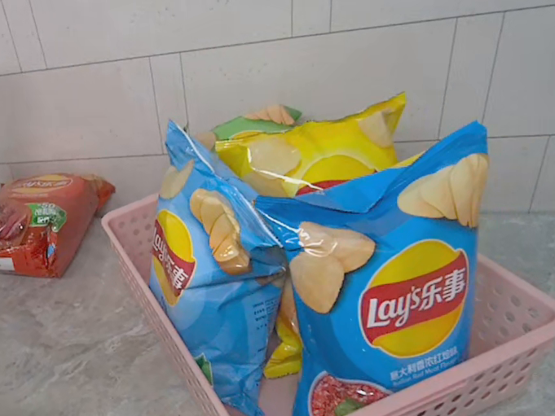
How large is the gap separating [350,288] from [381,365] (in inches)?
2.32

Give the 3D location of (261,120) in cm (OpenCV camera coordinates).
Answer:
(-2.1, -7.6, 55.9)

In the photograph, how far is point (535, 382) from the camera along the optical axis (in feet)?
1.713

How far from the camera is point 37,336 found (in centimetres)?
55.8

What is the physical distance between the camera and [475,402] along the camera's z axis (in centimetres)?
48.0

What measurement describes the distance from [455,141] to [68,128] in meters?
0.467

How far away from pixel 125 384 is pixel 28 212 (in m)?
0.235

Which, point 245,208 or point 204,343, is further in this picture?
point 204,343

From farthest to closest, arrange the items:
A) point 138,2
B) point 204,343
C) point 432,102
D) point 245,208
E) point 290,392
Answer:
point 432,102
point 138,2
point 290,392
point 204,343
point 245,208

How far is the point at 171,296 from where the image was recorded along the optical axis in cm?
45.4

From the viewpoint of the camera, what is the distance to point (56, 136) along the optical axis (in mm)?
708

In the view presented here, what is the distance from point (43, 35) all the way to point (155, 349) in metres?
0.383

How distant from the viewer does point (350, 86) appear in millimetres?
664

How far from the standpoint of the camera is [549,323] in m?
0.460

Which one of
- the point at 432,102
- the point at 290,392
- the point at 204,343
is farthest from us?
the point at 432,102

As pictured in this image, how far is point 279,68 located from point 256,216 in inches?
11.26

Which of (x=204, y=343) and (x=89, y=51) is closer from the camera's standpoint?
(x=204, y=343)

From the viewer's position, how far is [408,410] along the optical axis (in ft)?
1.341

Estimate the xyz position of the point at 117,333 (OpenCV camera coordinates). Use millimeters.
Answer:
(-167, 126, 562)

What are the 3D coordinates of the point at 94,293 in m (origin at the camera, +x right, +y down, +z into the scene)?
(-0.212, 0.094, 0.613)

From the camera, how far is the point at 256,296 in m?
0.474

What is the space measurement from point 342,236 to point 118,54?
392mm

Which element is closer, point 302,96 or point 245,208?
point 245,208
